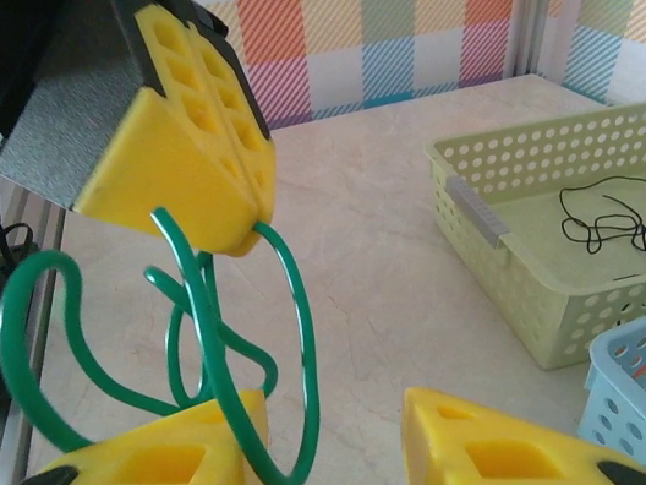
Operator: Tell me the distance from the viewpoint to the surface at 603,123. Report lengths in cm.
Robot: Around 45.5 centimeters.
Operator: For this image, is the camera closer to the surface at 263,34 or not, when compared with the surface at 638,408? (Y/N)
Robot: N.
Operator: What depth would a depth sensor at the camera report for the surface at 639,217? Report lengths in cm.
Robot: Around 43.9 centimeters.
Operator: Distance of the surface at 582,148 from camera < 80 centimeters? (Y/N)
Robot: Y.
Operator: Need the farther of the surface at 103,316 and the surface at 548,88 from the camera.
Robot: The surface at 548,88.
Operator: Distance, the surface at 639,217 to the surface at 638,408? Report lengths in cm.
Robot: Around 29.0 centimeters.
